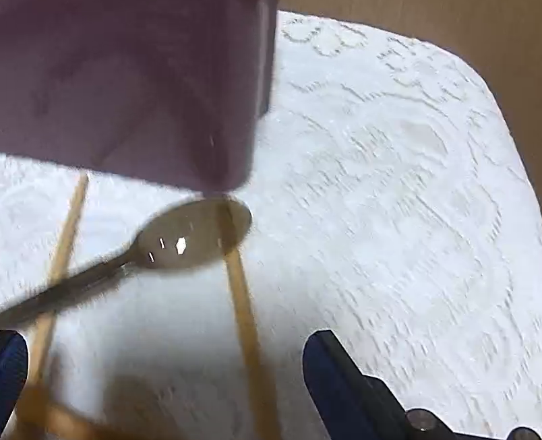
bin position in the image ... <101, 68>
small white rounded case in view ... 0.
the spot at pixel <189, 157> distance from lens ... 16.7 centimetres.
